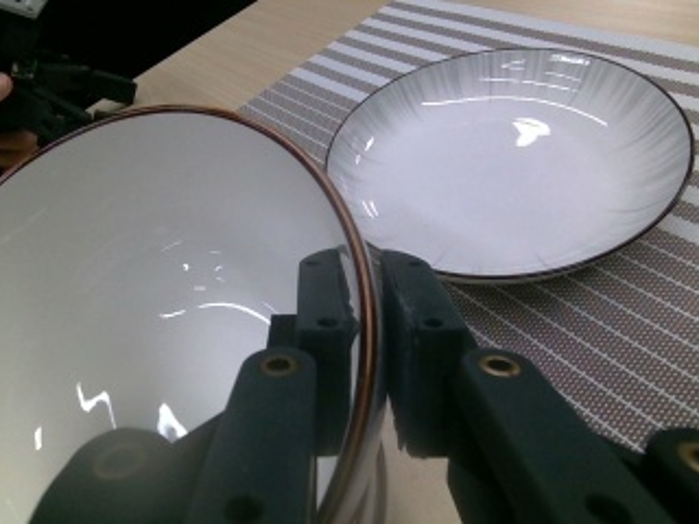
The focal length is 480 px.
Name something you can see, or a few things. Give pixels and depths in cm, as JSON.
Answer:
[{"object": "white ribbed plate", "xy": [512, 153], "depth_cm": 28.4}, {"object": "bowl", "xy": [105, 328], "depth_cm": 17.5}]

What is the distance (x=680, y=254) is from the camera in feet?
0.75

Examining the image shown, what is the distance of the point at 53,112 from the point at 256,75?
17.4 centimetres

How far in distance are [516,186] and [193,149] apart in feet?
0.59

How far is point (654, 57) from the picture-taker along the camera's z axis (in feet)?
1.05

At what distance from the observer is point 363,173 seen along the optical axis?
0.29m

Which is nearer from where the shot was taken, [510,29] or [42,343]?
[42,343]

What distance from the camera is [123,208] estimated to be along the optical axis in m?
0.17

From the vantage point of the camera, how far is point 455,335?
77 mm

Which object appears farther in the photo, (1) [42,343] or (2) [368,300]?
(1) [42,343]

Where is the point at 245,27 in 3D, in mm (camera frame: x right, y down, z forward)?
(-112, -253, 502)

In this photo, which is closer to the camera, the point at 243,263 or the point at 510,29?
the point at 243,263

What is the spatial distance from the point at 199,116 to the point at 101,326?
3.50 inches

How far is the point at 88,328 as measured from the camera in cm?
17.3

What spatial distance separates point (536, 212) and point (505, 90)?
100mm

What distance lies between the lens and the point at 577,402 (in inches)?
7.76

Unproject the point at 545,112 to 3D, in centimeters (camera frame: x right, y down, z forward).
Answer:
(11.8, -9.1, 29.5)

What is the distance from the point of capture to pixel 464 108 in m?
0.31
